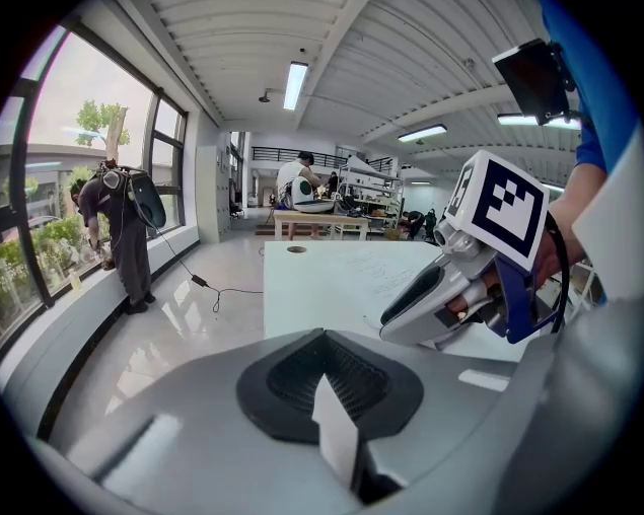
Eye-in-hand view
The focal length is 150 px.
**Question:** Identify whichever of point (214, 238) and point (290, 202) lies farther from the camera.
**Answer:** Between point (214, 238) and point (290, 202), the object deeper in the scene is point (214, 238).

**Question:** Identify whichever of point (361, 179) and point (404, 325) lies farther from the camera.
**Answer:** Between point (361, 179) and point (404, 325), the object deeper in the scene is point (361, 179).

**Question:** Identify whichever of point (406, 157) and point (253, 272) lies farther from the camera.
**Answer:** Between point (406, 157) and point (253, 272), the object deeper in the scene is point (406, 157).

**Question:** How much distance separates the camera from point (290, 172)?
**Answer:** The z-distance from the camera to point (290, 172) is 1.78 metres.

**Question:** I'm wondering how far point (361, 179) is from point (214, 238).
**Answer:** The real-world distance between point (214, 238) and point (361, 179) is approximately 4.09 metres.

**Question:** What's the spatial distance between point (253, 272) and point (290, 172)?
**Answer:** The actual distance between point (253, 272) and point (290, 172) is close to 1.37 metres.

